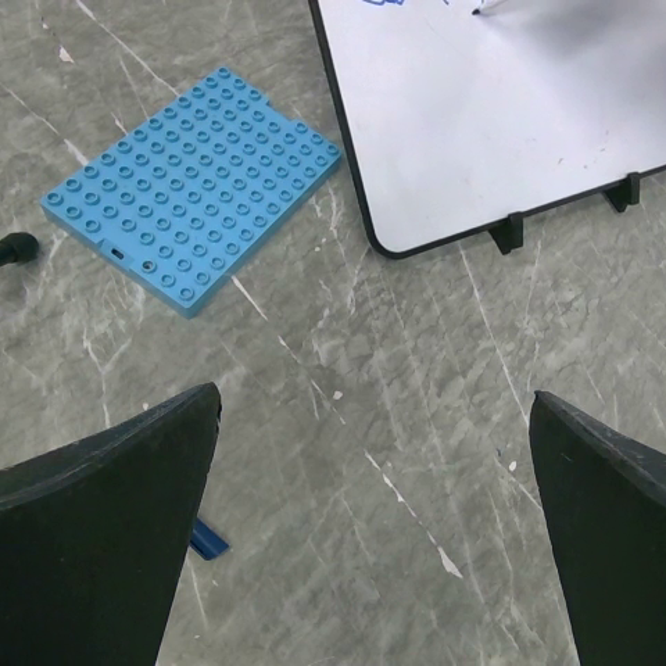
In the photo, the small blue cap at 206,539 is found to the left of the gripper.
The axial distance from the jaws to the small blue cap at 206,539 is 3.1 cm.
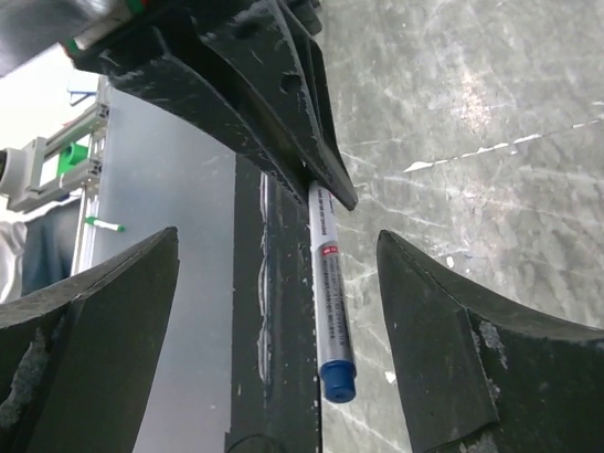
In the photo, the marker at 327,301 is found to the right of the gripper.
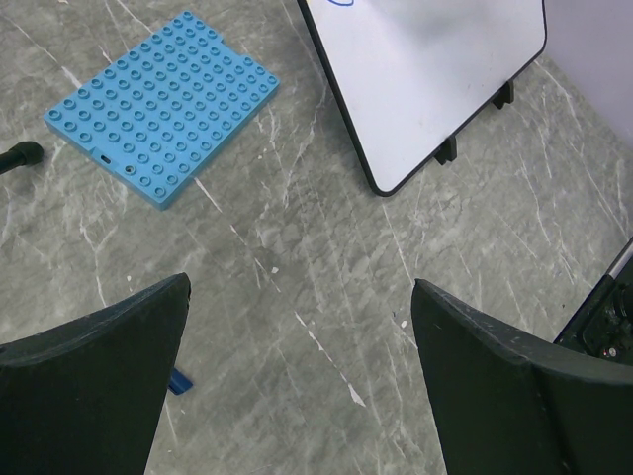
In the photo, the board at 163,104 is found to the left of the gripper.
